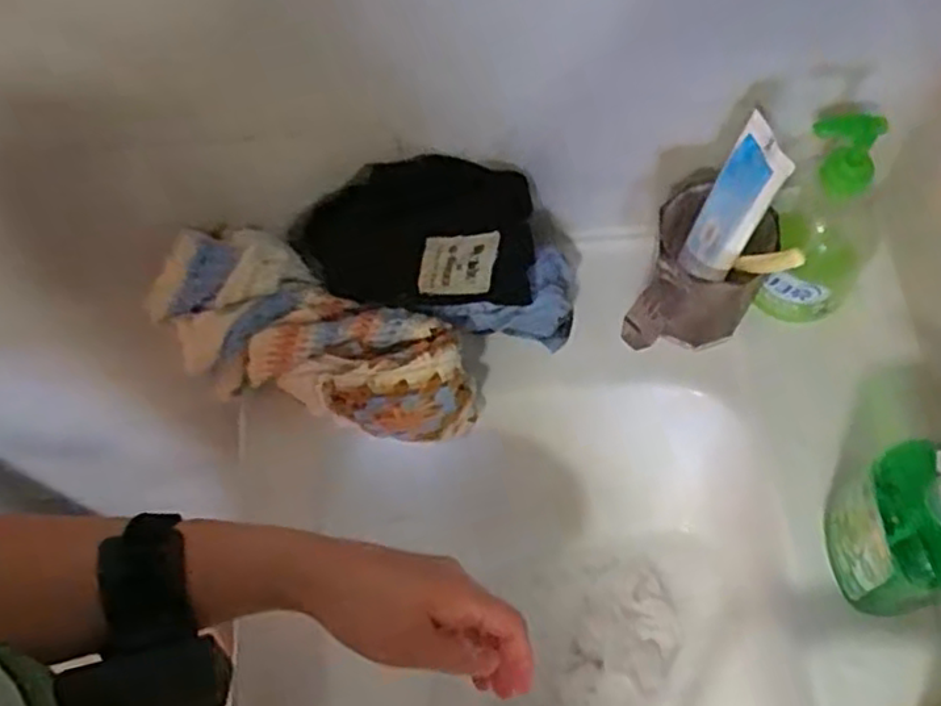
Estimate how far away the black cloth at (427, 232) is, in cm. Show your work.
Endpoints: (289, 232), (534, 232)
Actual size ≈ 16.5 cm
Apparent size = 534 - 289 = 245 px
Focal length ≈ 820 px
Depth = focal length × actual size / apparent size = 820 × 16.5 / 245 = 55.2 cm
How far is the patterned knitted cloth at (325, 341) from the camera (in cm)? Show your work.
Endpoints: (161, 268), (471, 426)
Actual size ≈ 22.9 cm
Apparent size = √((471 - 161)² + (426 - 268)²) = 348 px
Depth = focal length × actual size / apparent size = 820 × 22.9 / 348 = 54.0 cm
